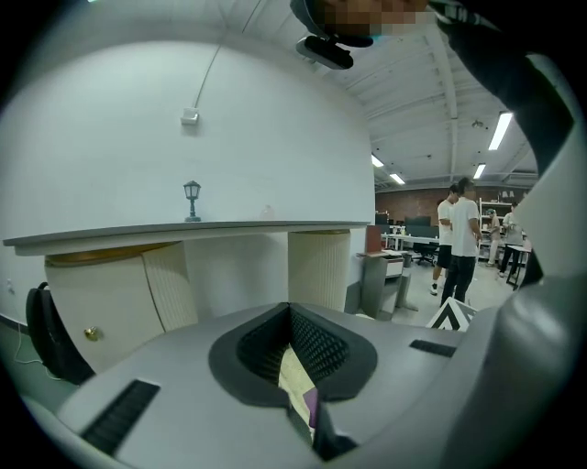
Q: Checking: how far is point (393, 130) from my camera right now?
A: Maybe 183.0 cm.
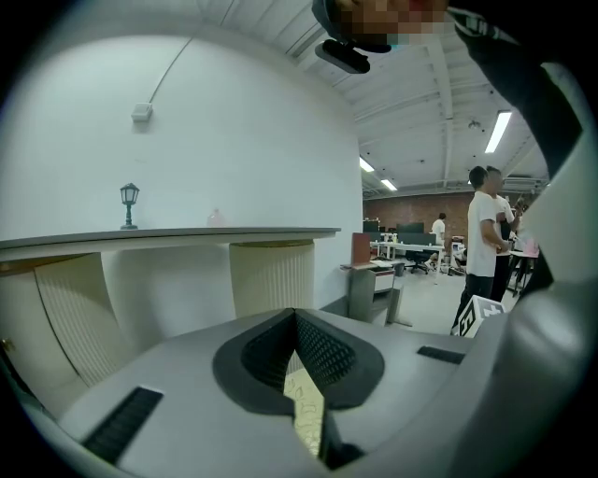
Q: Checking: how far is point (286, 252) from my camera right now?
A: Maybe 35.5 cm.
